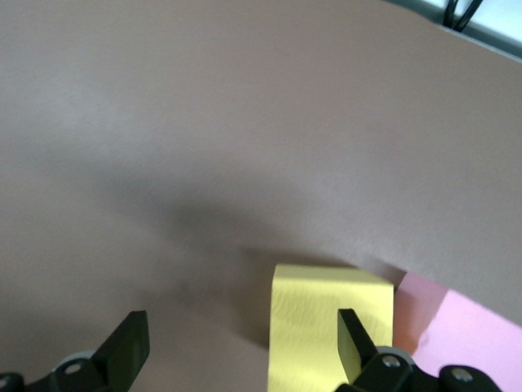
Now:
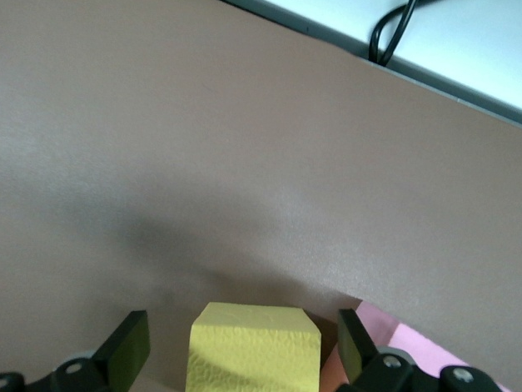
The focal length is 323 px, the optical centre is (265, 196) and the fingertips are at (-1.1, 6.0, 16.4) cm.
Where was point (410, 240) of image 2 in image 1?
[472, 210]
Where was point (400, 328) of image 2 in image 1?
[448, 296]
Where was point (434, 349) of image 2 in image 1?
[485, 315]
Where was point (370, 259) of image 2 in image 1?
[427, 228]
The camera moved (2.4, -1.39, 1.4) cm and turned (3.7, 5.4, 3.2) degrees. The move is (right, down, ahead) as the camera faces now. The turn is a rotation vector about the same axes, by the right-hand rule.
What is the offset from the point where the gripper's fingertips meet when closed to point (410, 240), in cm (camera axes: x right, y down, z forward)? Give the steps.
Match in image 1: (472, 210)
Lens distortion: small, but the shift is too small to rely on once the turn is undone
Depth ≈ 21.3 cm
Right of the camera = (x - centre x) · depth / focal length = (410 - 265) · 21.3 / 323 = 9.6 cm
Down from the camera = (y - centre y) · depth / focal length = (240 - 196) · 21.3 / 323 = 2.9 cm
From the fingertips = (right, down, depth) - fingertips = (9.6, 2.9, 21.3) - (-1.1, 6.0, 16.4) = (10.7, -3.1, 4.9) cm
Would the fingertips close on that exact spot? no
